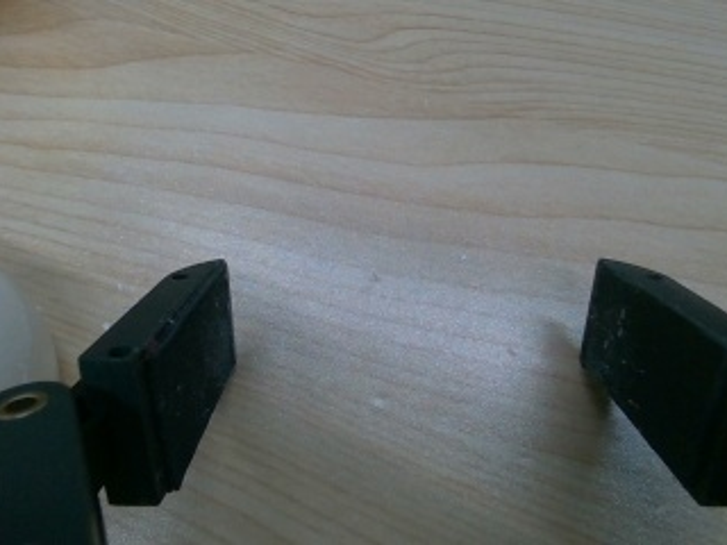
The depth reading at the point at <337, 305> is 11.0 centimetres.
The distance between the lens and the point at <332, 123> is 13.5 centimetres.
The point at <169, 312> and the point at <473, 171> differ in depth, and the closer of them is the point at <169, 312>.
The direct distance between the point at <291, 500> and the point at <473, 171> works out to 8.8 centimetres.
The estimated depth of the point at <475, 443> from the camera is 9.6 centimetres.
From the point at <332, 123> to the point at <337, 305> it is 5.4 centimetres.
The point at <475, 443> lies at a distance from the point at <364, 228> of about 5.4 centimetres.
